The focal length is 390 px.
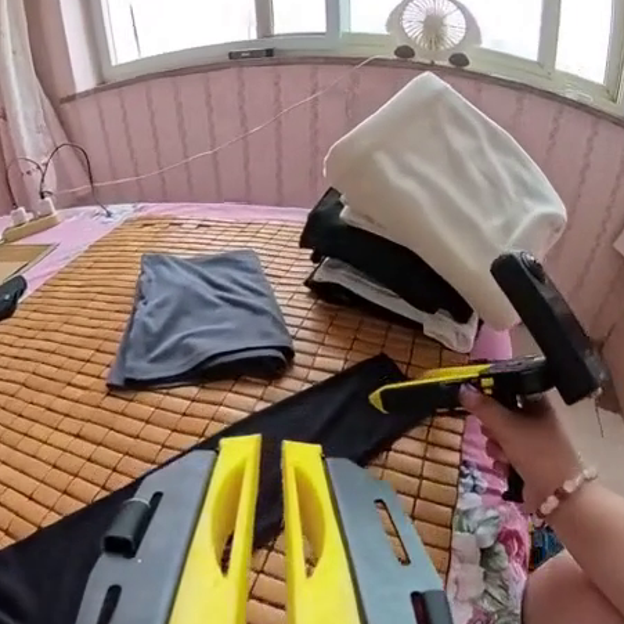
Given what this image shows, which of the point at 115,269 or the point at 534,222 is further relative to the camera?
the point at 115,269

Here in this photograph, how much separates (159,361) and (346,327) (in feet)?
0.989

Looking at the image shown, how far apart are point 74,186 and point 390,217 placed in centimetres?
196.1

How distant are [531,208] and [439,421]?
0.351m

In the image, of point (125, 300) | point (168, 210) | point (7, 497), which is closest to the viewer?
point (7, 497)

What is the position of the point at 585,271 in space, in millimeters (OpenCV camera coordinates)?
(1189, -256, 1526)

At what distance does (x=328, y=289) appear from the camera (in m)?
0.705

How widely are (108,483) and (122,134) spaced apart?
1846 millimetres

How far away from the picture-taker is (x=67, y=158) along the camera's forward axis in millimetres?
1784

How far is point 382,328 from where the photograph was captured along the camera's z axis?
0.646 metres

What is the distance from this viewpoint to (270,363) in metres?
0.555

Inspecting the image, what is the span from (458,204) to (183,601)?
0.557 meters

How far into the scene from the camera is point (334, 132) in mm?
1531

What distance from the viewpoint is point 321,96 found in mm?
1469

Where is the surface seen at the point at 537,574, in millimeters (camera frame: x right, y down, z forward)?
(266, 268, 327)

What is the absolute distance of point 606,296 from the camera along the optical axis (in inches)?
60.47

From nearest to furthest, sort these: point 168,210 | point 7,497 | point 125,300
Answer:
1. point 7,497
2. point 125,300
3. point 168,210

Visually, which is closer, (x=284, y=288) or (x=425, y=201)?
(x=425, y=201)

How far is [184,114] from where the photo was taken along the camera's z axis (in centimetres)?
162.8

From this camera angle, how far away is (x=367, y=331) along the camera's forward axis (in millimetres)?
637

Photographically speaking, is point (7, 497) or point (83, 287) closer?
point (7, 497)

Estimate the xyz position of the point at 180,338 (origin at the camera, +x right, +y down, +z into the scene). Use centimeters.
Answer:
(-20.3, 3.5, 58.7)

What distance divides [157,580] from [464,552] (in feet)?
1.283
